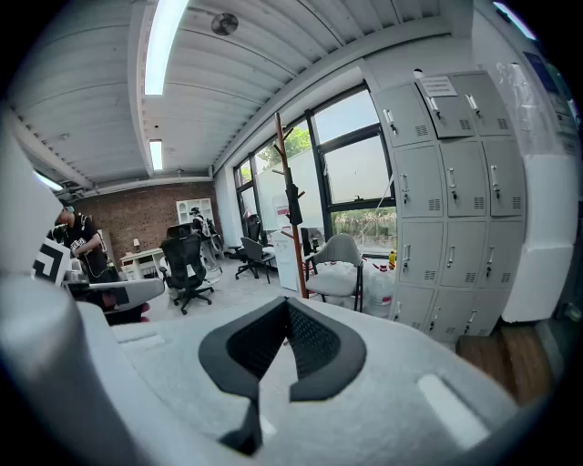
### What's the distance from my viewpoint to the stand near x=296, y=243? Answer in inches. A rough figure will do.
33 in.

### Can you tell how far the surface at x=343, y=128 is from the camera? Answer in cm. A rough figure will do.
147 cm.

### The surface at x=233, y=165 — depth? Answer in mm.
3372 mm.

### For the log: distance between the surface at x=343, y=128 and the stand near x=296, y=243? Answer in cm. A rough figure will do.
167 cm.

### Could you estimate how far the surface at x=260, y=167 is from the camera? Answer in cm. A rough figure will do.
282 cm.

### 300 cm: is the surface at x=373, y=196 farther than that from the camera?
No.

